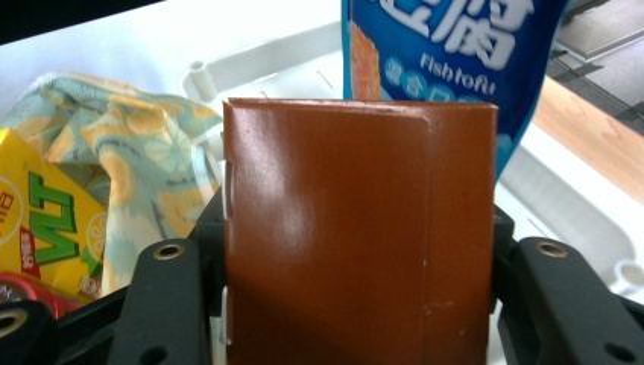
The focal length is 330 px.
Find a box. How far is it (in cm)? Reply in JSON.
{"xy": [357, 228], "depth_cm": 7.0}
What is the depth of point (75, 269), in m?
0.205
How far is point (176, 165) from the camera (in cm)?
20.2
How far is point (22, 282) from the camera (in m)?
0.160
